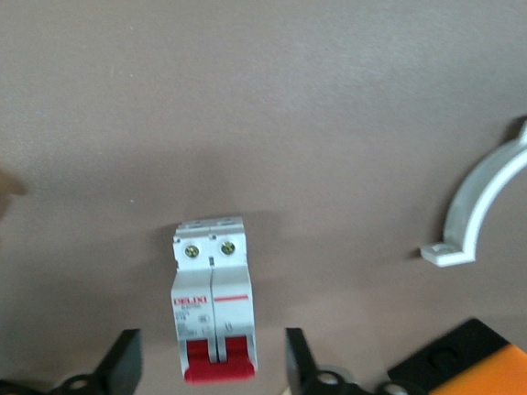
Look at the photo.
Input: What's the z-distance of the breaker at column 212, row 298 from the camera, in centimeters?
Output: 15.6 cm
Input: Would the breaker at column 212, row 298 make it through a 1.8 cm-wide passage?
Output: nope
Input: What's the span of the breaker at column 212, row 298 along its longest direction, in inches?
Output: 3.4 in
